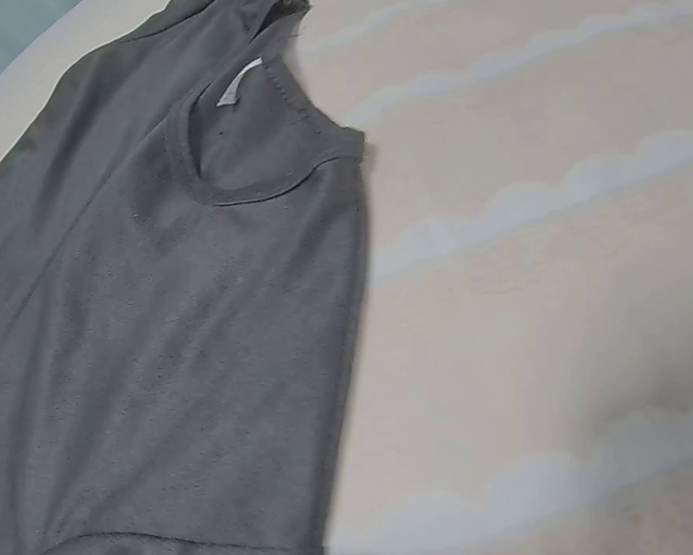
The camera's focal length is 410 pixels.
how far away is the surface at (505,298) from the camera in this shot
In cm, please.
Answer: 10.9
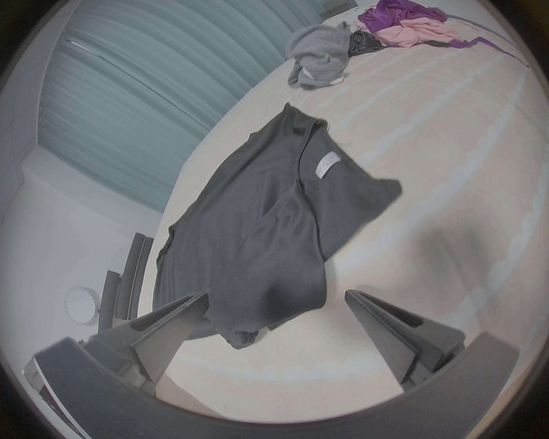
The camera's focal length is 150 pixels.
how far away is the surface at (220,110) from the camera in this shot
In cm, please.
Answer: 119.0
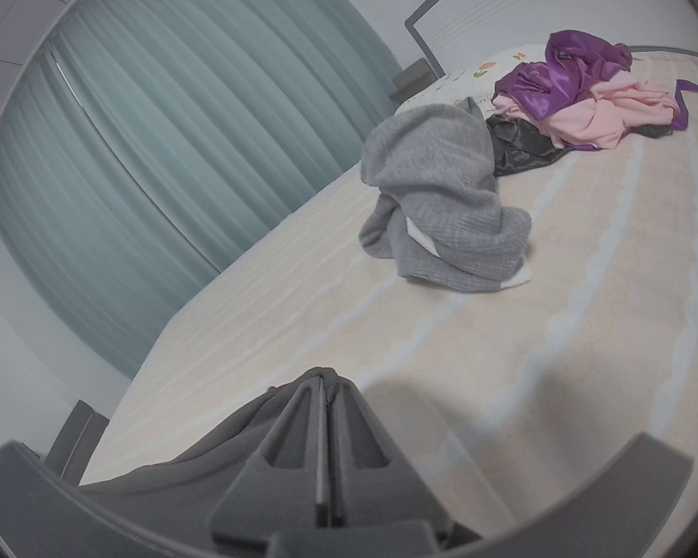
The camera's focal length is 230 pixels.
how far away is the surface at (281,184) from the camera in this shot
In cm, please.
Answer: 119.5
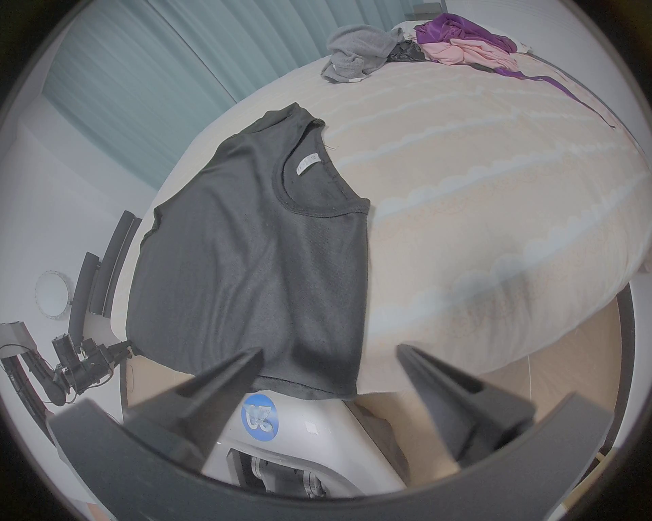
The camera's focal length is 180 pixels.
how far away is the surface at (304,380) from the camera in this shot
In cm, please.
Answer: 10.6
